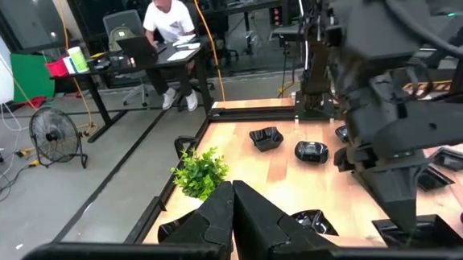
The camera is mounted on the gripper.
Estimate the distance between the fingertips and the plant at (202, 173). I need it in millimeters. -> 439 mm
